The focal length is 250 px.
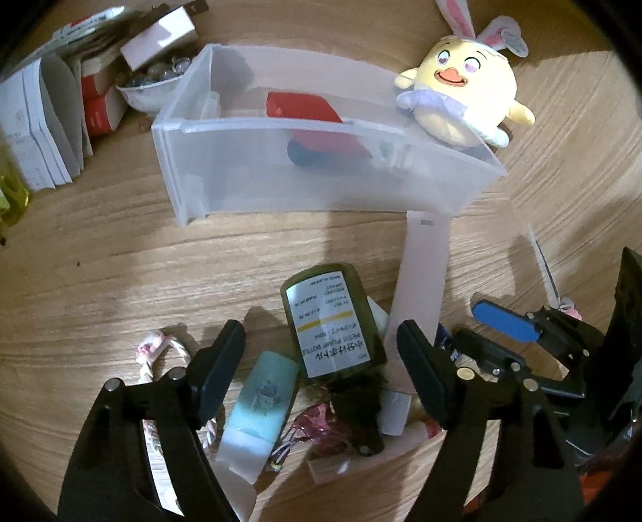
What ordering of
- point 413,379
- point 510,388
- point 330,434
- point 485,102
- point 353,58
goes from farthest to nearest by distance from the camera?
point 353,58, point 485,102, point 330,434, point 413,379, point 510,388

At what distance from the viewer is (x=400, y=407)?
10.5cm

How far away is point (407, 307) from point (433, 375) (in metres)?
0.06

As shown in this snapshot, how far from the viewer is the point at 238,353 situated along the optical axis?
0.10 m

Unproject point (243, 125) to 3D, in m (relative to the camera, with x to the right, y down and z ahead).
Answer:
(-0.034, -0.060, 0.095)

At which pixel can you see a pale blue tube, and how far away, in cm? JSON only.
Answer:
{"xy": [261, 398], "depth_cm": 10.0}

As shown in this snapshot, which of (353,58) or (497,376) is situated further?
(353,58)

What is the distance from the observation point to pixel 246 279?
0.14m

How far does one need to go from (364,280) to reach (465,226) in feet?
0.47

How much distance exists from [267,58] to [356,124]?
0.13 metres

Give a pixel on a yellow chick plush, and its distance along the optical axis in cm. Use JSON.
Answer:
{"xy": [462, 105], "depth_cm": 21.4}

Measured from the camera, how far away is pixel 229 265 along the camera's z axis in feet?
0.47

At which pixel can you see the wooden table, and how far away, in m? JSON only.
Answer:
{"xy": [120, 249], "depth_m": 0.124}

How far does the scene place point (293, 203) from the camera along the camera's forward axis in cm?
16.3

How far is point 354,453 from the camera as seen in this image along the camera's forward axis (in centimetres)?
9.4

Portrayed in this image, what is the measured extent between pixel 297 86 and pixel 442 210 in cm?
19.6

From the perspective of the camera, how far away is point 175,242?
0.14m

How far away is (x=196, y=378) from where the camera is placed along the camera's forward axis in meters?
0.07

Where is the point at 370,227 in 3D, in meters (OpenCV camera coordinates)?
(0.038, -0.025, 0.185)

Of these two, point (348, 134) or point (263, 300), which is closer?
point (348, 134)
